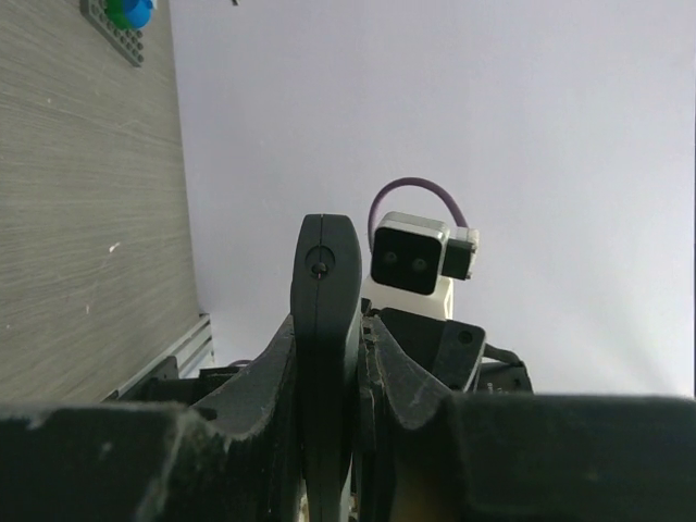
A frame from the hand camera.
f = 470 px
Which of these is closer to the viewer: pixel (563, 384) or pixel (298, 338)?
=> Pixel (298, 338)
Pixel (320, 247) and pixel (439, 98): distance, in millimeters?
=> 790mm
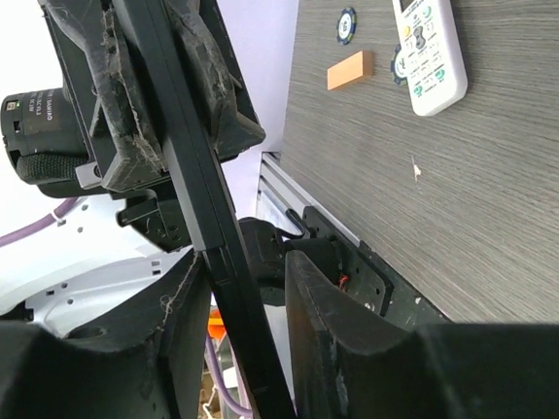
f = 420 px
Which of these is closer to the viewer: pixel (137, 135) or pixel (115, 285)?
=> Pixel (137, 135)
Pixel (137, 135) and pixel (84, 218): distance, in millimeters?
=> 250mm
